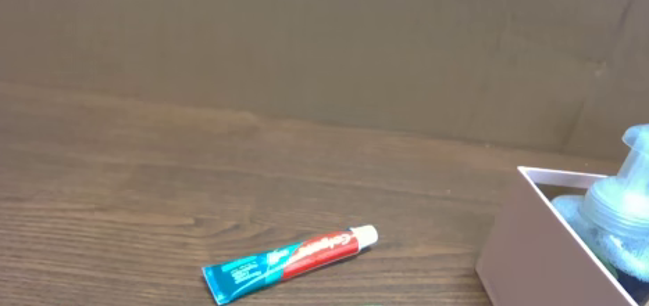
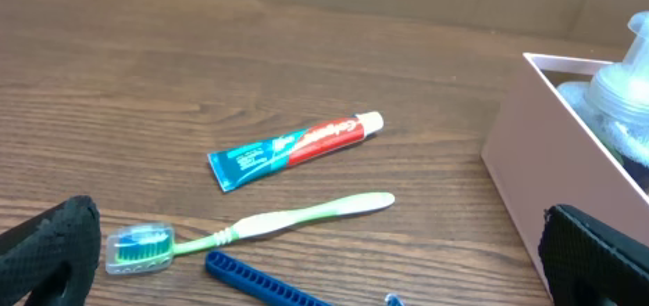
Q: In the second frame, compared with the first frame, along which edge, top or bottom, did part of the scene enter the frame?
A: bottom
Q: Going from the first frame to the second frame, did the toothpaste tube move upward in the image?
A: yes
